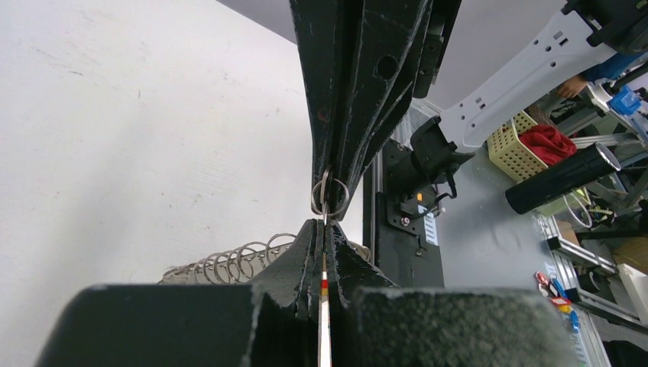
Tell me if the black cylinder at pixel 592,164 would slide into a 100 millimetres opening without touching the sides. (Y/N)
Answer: Y.
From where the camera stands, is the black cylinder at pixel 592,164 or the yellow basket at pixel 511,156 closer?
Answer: The black cylinder.
